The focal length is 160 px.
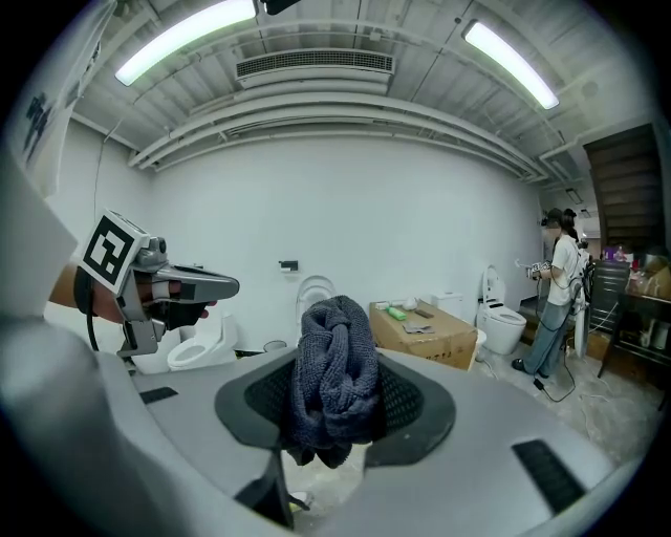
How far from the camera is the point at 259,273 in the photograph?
1.486 m

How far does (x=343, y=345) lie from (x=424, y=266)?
5.801 feet

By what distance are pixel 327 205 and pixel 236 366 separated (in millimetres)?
1573

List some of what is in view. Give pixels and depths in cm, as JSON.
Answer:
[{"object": "cloth", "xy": [337, 367], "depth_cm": 7.4}]

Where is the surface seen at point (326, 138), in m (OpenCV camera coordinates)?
(-0.111, -1.409, 1.428)

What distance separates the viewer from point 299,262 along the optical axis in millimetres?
1505

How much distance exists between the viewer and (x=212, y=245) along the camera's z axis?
1.431 m

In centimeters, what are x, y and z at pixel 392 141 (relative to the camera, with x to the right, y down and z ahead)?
(63.8, -146.8, 146.8)

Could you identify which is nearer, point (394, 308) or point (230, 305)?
point (394, 308)

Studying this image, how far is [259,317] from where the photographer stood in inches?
59.55

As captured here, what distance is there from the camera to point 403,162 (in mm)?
1494

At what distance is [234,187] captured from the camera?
1404 millimetres

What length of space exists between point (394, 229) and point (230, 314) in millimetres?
1836

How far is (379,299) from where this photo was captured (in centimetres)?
157.8

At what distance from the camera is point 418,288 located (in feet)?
5.233

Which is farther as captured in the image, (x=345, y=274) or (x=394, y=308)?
(x=345, y=274)

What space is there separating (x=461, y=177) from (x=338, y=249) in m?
1.852

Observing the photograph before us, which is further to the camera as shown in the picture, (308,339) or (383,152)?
(383,152)
